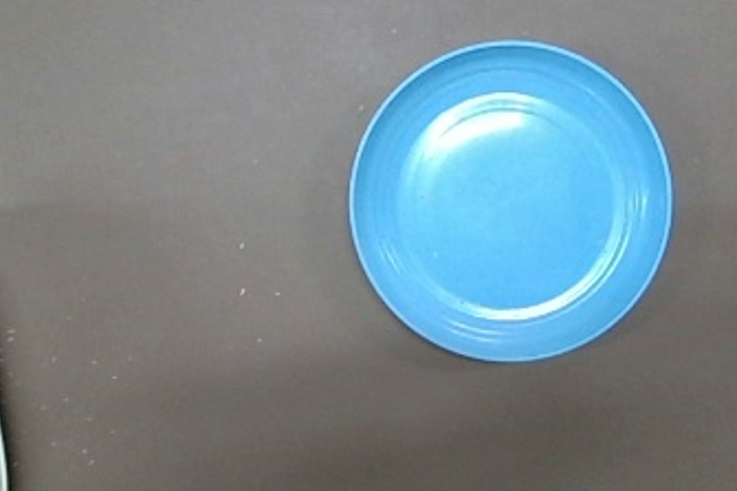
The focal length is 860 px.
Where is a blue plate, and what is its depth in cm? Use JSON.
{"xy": [509, 183], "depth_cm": 54.4}
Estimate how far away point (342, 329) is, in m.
0.558
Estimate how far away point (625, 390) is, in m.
0.550
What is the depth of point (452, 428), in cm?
55.6
